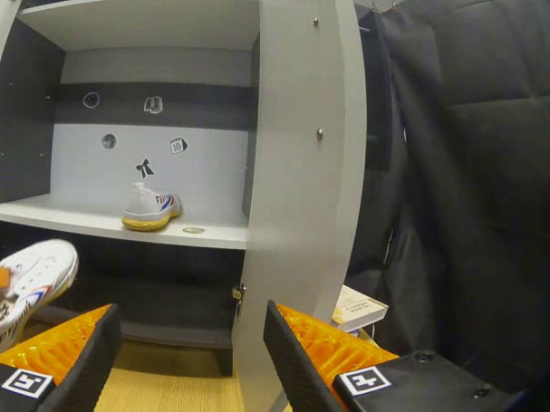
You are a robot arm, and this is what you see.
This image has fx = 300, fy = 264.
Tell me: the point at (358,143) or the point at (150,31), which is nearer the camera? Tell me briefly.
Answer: It's the point at (358,143).
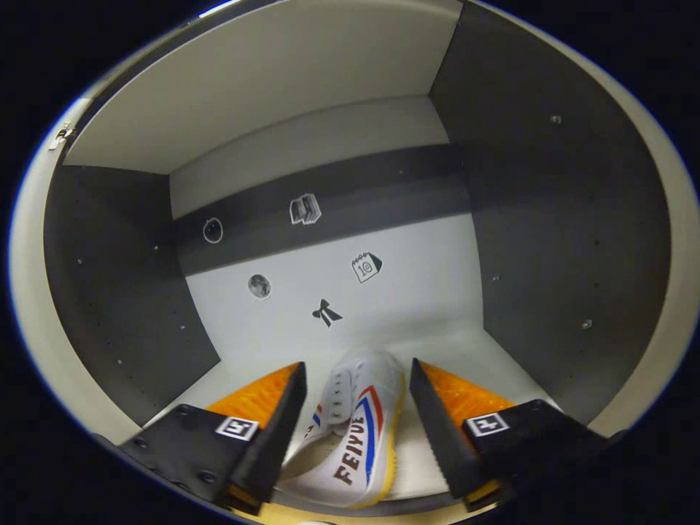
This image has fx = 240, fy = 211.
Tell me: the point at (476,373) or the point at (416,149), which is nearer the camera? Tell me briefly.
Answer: It's the point at (476,373).
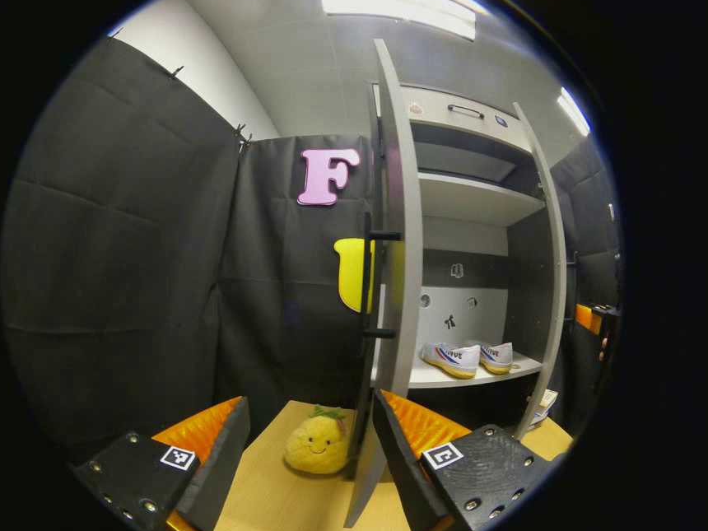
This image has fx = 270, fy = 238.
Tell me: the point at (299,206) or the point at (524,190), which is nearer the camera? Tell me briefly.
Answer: It's the point at (524,190).
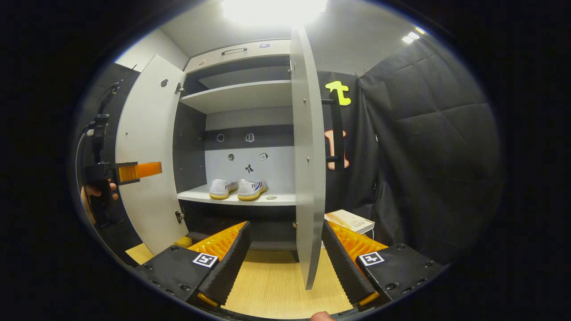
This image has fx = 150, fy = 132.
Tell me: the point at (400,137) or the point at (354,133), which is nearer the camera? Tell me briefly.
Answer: It's the point at (400,137).
